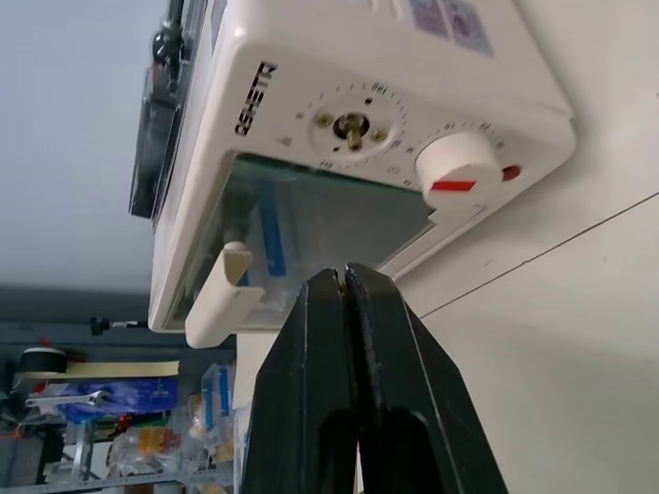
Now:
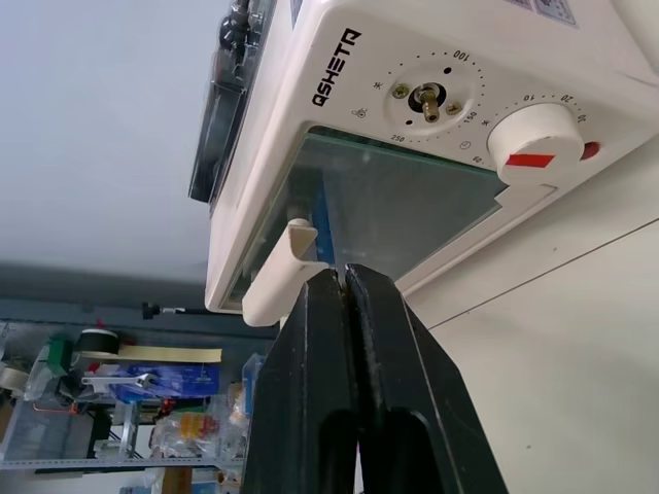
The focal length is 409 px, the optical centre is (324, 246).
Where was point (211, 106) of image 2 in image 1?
[146, 123]
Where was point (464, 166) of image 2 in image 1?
[395, 188]
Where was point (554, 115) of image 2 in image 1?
[473, 144]
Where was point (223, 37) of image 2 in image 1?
[156, 52]
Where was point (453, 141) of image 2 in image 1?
[381, 166]
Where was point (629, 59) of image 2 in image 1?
[543, 87]
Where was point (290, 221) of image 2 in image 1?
[226, 245]
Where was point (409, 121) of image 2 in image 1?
[336, 148]
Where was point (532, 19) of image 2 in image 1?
[450, 51]
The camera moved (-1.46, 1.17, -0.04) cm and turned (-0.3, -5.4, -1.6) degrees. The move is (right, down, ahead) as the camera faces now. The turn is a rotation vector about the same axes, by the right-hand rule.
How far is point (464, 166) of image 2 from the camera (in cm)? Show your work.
Match in image 1: (395, 188)
Lens distortion: small
With the camera's turn undone = (395, 188) rotated by (0.3, 5.4, 1.6) degrees = (437, 187)
Disparity in x = 437 − 464 = -27 px
Pixels from centre = 437 − 324 = 113 px
Depth = (focal length × move right − pixels from centre × move ahead) ÷ disparity = (409 × (-1.46) − 113 × (-0.04)) ÷ (-27) = (-597.14 − (-4.52)) ÷ (-27) = -592.62 ÷ (-27) = 21.9 cm
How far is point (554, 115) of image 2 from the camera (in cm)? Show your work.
Match in image 1: (473, 144)
Lens distortion: small
With the camera's turn undone = (473, 144) rotated by (0.3, 5.4, 1.6) degrees = (522, 142)
Disparity in x = 522 − 554 = -32 px
Pixels from centre = 522 − 324 = 198 px
Depth = (focal length × move right − pixels from centre × move ahead) ÷ disparity = (409 × (-1.46) − 198 × (-0.04)) ÷ (-32) = (-597.14 − (-7.92)) ÷ (-32) = -589.22 ÷ (-32) = 18.4 cm
